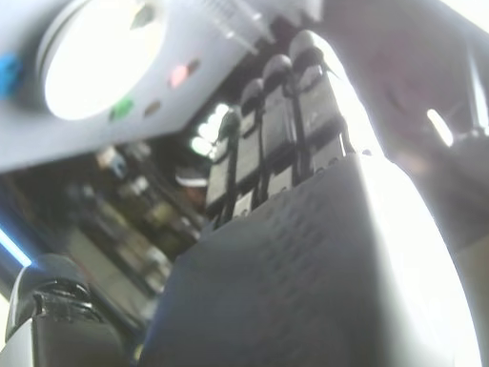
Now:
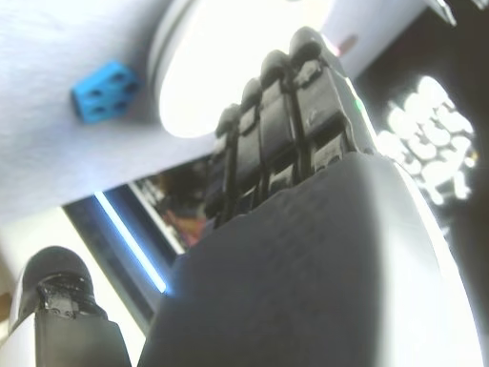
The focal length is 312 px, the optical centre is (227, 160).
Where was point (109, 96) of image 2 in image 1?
[4, 81]
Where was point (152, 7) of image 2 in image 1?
[38, 19]
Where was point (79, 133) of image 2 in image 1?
out of view
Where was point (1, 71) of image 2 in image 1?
out of view
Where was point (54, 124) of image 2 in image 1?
out of view
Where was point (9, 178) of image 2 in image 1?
out of view
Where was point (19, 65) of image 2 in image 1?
out of view
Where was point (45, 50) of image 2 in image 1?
out of view
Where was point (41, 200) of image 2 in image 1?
out of view
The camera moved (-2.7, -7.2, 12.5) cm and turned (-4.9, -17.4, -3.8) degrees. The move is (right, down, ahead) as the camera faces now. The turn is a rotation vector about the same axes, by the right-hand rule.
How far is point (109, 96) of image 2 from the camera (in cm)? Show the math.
Same point in image 1: (4, 81)
Lens distortion: small
With the camera's turn undone = (4, 81) rotated by (4.9, 17.4, 3.8) degrees = (127, 55)
Disparity in y = 55 - 96 = -41 px
Pixels from centre = 55 - 160 = -105 px
Depth = (focal length · move down - pixels from centre · move ahead) / disparity = (312 · (-7.2) - (-105) · 12.5) / (-41) = (-2246.4 - (-1312.5)) / (-41) = -933.9 / (-41) = 22.8 cm
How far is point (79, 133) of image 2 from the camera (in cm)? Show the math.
Same point in image 1: out of view, so can't triangulate
Depth ≈ 24.0 cm
